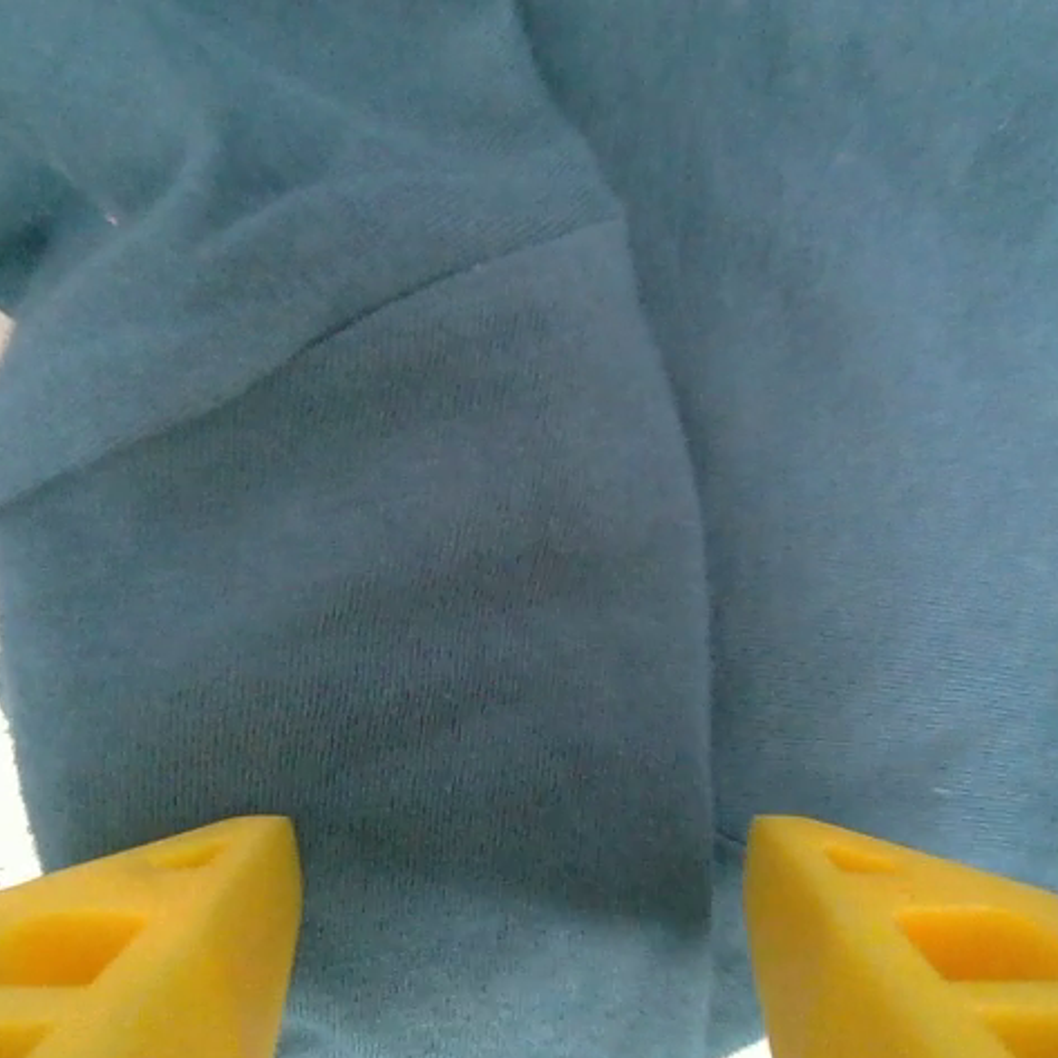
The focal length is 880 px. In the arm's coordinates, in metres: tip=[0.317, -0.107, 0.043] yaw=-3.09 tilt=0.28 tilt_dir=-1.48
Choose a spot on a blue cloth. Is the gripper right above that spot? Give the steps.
Blue cloth: at (564, 437)
Going straight down, the gripper lands at: (519, 868)
Gap right in the image ≈ 0.004 m
Gap up in the image ≈ 0.045 m
Image right, in the arm's axes = (cos(yaw), sin(yaw)) = (cos(-3.09), sin(-3.09)) = (-0.999, -0.052)
Image up, in the arm's axes = (-sin(yaw), cos(yaw)) = (0.052, -0.999)
Move = gap right × image right + gap up × image up = 0.004 × (-0.999, -0.052) + 0.045 × (0.052, -0.999) = (-0.002, -0.045) m
Target = tip + move = (0.317, -0.107) + (-0.002, -0.045) = (0.315, -0.152) m
Length of the move = √((-0.002)² + (-0.045)²) = 0.045 m
Lined up (within 0.02 m)? 0.045 ≥ 0.02, so no
